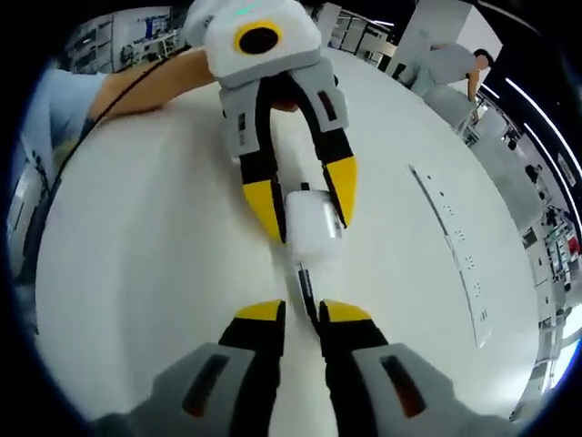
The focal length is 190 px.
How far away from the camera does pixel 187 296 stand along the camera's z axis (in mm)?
108

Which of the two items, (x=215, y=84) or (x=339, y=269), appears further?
(x=215, y=84)

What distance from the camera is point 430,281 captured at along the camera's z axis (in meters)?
0.16

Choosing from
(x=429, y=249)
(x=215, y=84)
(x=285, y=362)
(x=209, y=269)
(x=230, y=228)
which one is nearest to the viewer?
(x=285, y=362)

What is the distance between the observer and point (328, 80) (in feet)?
0.36

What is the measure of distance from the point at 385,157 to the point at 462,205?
0.580ft

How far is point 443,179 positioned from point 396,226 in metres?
0.20

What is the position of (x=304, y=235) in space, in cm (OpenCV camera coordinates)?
(0.2, 1.0, 11.8)

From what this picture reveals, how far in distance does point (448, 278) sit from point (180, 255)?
0.27m

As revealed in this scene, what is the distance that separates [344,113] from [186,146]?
0.17m

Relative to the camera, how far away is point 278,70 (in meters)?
0.10

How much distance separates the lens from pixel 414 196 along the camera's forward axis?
22.2 centimetres

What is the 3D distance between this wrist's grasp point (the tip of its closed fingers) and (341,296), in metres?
0.02

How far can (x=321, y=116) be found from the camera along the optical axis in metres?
0.12

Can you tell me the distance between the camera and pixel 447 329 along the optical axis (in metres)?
0.13

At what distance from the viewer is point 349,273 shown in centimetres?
14.6

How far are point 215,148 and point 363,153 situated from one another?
0.19m

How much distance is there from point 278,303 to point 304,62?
0.15 m

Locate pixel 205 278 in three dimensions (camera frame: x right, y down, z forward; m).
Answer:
(-0.067, 0.042, 0.118)

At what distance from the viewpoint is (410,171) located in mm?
253

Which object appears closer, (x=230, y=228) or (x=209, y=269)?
(x=209, y=269)

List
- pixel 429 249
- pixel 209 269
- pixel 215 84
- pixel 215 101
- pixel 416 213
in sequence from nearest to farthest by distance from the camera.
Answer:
1. pixel 209 269
2. pixel 429 249
3. pixel 416 213
4. pixel 215 101
5. pixel 215 84

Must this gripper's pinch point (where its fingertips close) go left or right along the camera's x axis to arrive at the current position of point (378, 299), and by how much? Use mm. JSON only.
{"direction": "right", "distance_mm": 52}

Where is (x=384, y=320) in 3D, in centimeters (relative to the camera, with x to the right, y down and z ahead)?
(6.7, 8.3, 12.9)

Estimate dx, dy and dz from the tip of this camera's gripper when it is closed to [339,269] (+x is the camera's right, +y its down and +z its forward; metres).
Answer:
(0.019, -0.015, 0.018)

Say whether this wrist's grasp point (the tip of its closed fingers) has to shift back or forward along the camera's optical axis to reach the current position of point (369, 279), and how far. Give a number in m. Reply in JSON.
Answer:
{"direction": "forward", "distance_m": 0.019}
